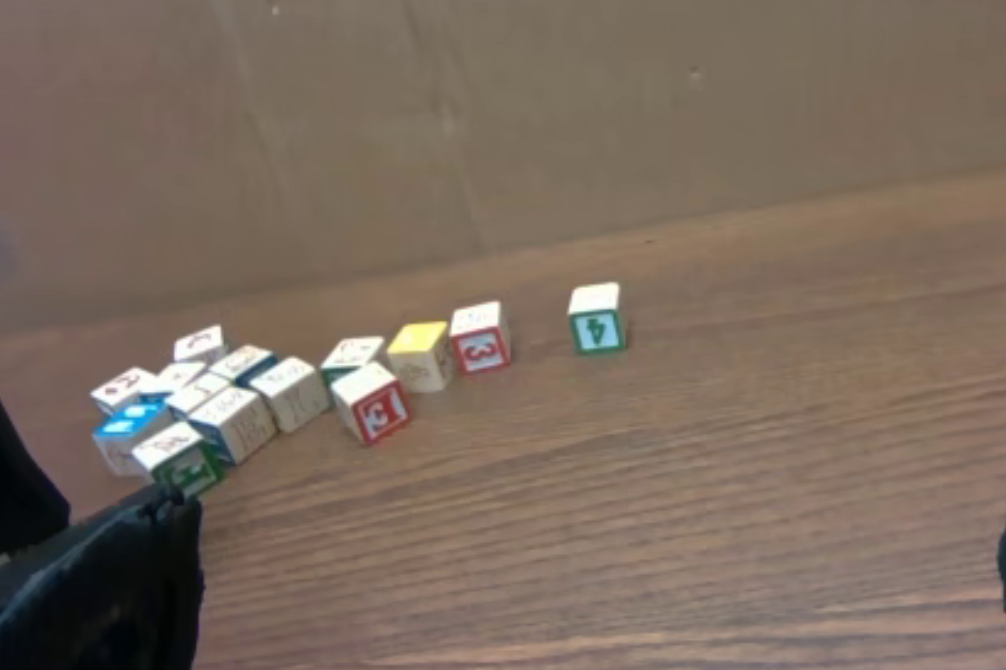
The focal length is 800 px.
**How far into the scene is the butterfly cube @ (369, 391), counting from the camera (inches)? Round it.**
I'd estimate 17 in.

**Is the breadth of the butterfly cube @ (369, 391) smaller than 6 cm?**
Yes

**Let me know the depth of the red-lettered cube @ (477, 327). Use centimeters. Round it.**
I'd say 48 cm.

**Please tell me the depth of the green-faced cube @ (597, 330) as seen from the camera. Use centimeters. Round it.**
Its depth is about 48 cm.

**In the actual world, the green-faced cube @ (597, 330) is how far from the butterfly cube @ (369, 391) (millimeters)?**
~134 mm

